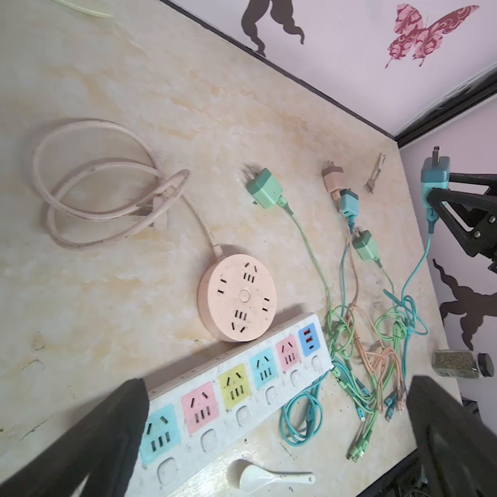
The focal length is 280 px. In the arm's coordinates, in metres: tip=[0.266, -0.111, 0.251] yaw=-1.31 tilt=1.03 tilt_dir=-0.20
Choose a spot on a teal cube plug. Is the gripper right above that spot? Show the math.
Teal cube plug: at (264, 187)
Where the gripper would land: (125, 378)
Gap right in the picture ≈ 0.140 m
Gap up in the picture ≈ 0.242 m
Picture right, in the arm's axes = (cos(yaw), sin(yaw)) = (cos(-1.31), sin(-1.31)) = (0.258, -0.966)
Picture up, in the arm's axes = (-sin(yaw), cos(yaw)) = (0.966, 0.258)
Move = gap right * picture right + gap up * picture up = 0.140 * (0.258, -0.966) + 0.242 * (0.966, 0.258) = (0.270, -0.073) m
Goal = tip + move = (0.266, -0.111) + (0.270, -0.073) = (0.536, -0.184) m
Length of the move = sqrt(0.270^2 + (-0.073)^2) = 0.280 m
Lined up (within 0.02 m)? 0.280 >= 0.02, so no
